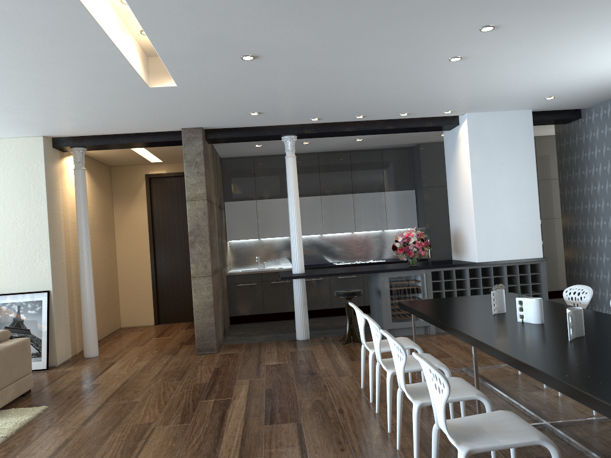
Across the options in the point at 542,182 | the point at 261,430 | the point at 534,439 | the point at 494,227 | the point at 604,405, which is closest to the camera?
the point at 604,405

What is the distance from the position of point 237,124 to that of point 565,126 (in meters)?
5.01

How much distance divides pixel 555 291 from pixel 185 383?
7151 millimetres

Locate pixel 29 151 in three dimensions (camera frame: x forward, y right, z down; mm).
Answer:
(6862, -3579, -1010)

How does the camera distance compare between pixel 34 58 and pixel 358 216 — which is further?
pixel 358 216

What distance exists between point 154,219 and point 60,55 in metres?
5.99

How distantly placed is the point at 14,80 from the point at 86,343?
3.92 metres

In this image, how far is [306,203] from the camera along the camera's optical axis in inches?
385

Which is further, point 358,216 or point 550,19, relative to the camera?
point 358,216

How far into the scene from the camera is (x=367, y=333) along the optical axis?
7.60 meters

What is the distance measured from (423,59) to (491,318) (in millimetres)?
2398

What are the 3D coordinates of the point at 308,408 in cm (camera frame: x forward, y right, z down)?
(448, 3, 152)

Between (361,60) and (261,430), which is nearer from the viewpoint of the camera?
(261,430)

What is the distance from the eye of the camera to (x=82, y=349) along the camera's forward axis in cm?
777

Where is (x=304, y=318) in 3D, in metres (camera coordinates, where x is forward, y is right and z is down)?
(7.48, -0.01, 1.26)

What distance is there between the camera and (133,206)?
9.81 meters

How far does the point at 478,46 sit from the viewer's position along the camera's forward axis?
4.57 metres

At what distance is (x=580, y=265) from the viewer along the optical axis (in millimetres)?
7972

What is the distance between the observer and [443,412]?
2531mm

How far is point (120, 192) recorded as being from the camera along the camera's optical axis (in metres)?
9.80

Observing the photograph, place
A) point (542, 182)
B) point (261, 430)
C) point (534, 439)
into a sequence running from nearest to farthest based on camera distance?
point (534, 439)
point (261, 430)
point (542, 182)

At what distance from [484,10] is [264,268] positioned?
6834mm

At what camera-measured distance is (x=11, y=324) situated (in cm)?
673
